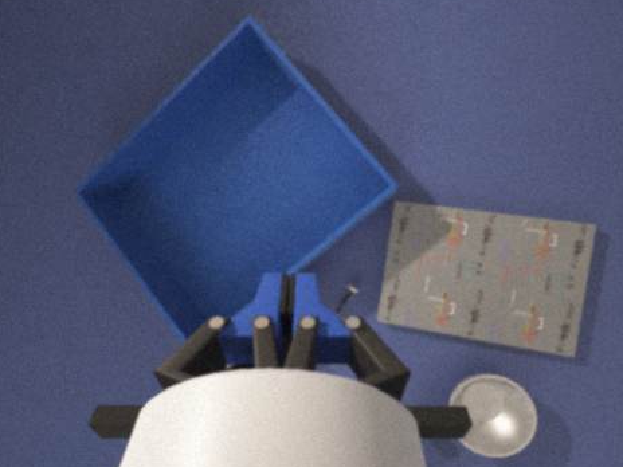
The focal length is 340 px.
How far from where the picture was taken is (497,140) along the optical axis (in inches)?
15.28

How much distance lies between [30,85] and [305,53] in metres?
0.42

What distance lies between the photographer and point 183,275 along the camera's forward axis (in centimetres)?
45.6

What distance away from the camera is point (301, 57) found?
0.43 meters

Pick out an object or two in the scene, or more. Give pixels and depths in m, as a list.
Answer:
- book (486, 275): 0.376 m
- bin (231, 183): 0.444 m
- bolt (347, 297): 0.409 m
- bowl (496, 415): 0.382 m

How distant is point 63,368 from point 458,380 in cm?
54.6

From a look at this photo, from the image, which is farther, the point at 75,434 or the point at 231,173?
the point at 75,434

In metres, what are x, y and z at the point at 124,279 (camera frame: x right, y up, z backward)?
(-0.264, -0.066, -0.476)

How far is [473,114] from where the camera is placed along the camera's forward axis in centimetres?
39.3

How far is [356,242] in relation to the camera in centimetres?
41.7

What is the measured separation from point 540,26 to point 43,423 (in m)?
0.84

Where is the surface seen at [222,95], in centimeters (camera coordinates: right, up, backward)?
(-11.7, 18.0, -44.8)

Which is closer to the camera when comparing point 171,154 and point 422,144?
point 422,144

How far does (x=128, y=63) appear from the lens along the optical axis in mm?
477

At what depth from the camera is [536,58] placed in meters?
0.38

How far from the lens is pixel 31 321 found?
0.50 metres

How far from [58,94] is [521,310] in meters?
0.68
